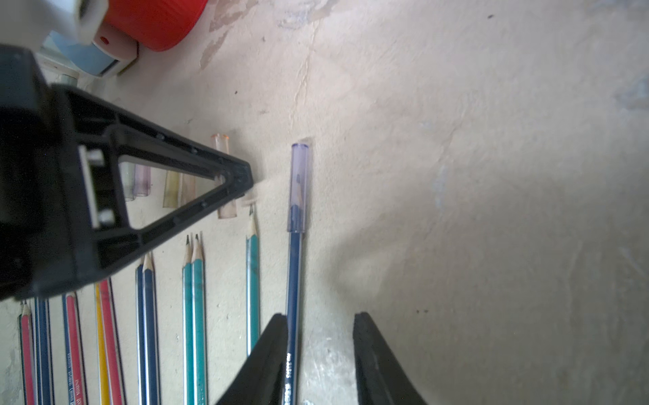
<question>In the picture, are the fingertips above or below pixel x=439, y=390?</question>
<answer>above</answer>
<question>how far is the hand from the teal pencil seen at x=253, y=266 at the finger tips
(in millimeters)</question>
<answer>62 mm</answer>
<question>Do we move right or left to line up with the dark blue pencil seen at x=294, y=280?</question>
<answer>left</answer>
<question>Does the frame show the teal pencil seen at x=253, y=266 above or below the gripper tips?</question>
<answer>above</answer>
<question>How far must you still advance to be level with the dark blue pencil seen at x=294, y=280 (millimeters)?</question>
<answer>33 mm</answer>
